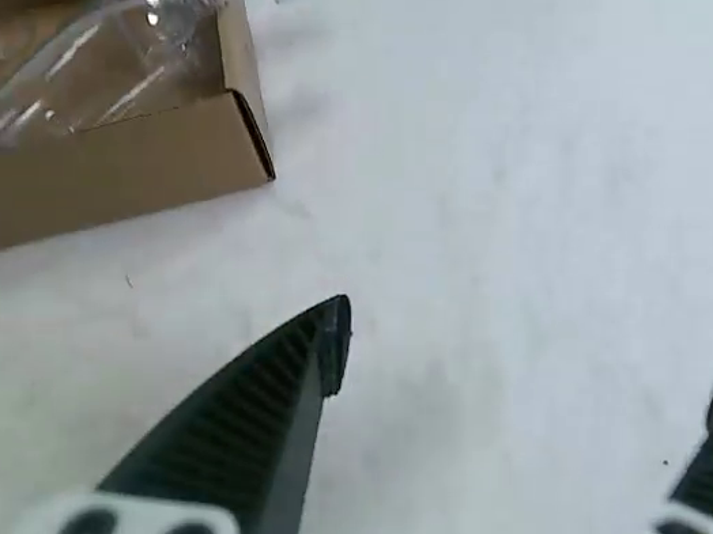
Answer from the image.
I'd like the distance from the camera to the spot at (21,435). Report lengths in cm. 21.6cm.
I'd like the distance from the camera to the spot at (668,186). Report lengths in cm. 23.2cm.
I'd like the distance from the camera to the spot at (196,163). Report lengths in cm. 23.5cm.
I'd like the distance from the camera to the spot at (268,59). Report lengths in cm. 29.9cm.
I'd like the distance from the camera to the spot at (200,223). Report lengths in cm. 25.1cm.
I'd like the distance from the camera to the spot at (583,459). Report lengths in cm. 18.7cm.
